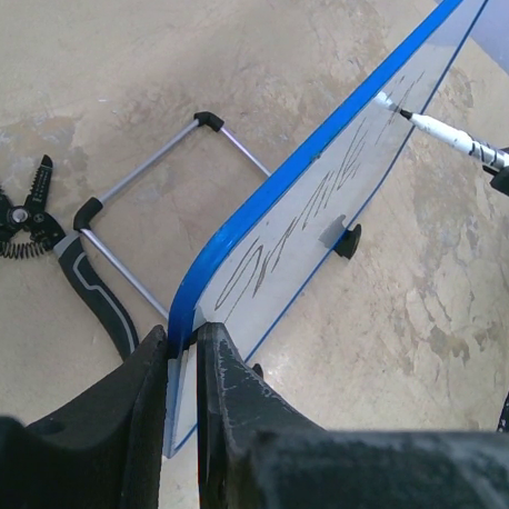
(1) How much more forward travel do the fingers need to be level with the slim white marker at (495, 159) in cm? Just the number.
Solution: 12.5
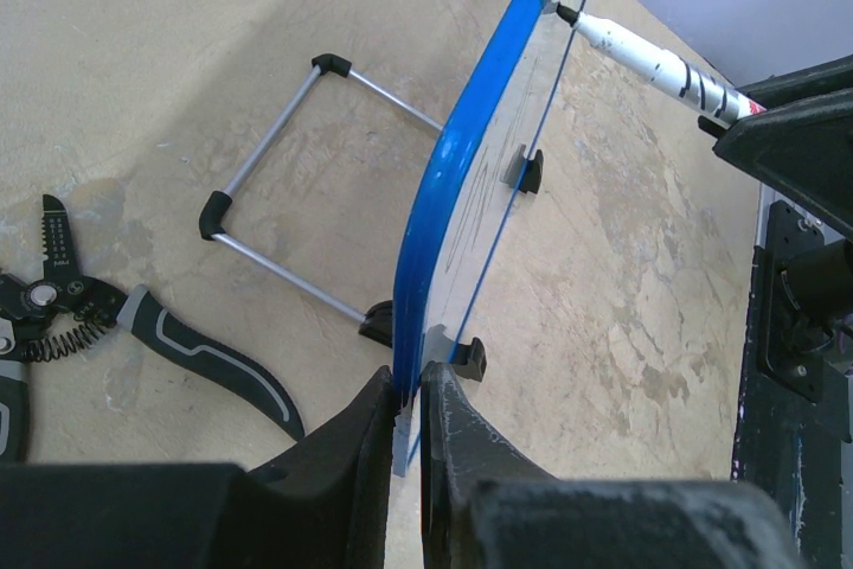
(2) How much more forward travel do the fingers need to be level with the marker at (706, 94) in cm? Just the number.
Solution: 6.3
